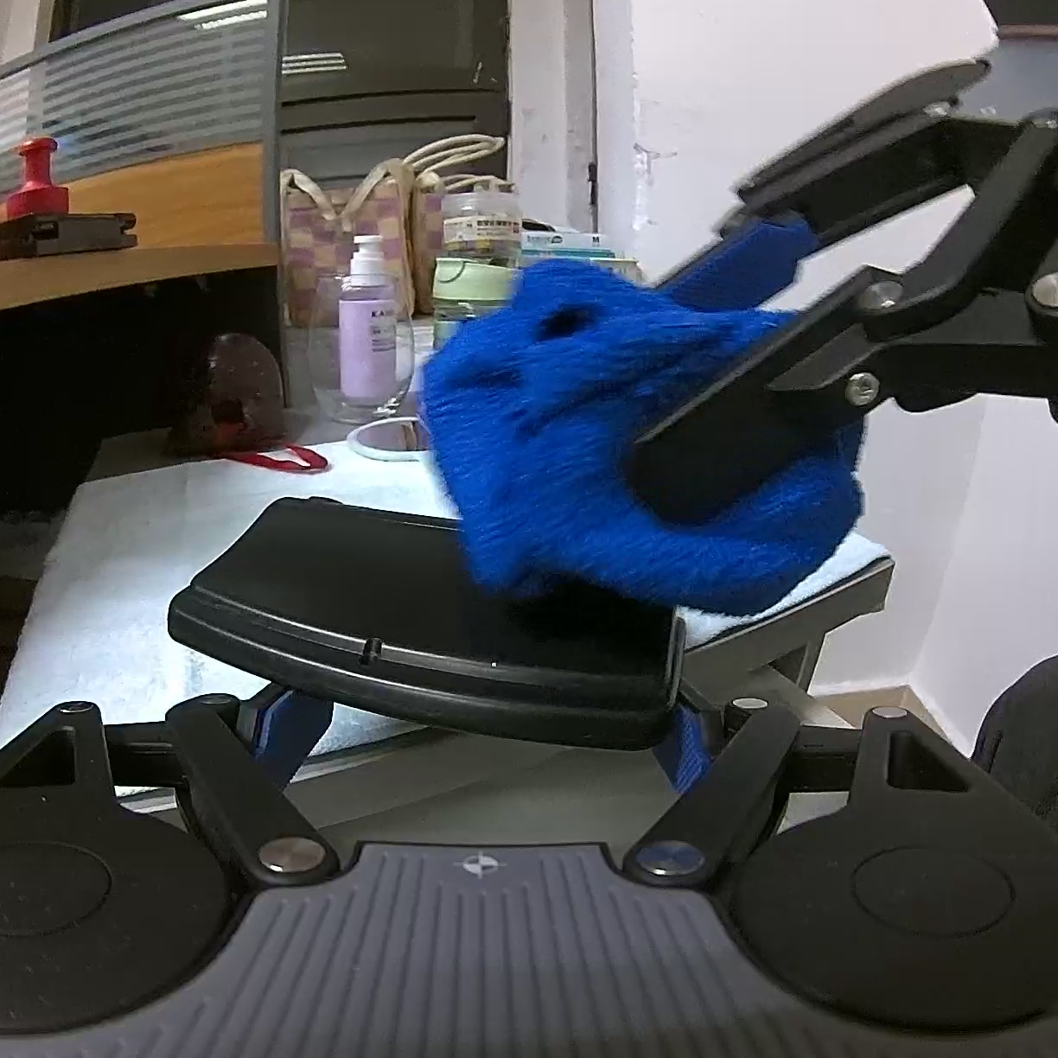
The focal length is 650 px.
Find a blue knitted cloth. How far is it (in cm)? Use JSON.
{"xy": [538, 396], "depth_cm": 11.7}
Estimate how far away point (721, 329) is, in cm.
10.6
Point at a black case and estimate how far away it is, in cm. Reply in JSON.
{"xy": [360, 607], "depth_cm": 13.0}
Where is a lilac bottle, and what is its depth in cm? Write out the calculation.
Location: (370, 291)
Opposite edges: (338, 320), (397, 320)
Size in the image = 397 - 338 = 59 px
Real size ≈ 4.8 cm
Depth = focal length * real size / size in the image = 650 * 4.8 / 59 = 52.9 cm
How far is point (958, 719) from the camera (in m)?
0.81
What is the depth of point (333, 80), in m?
1.35
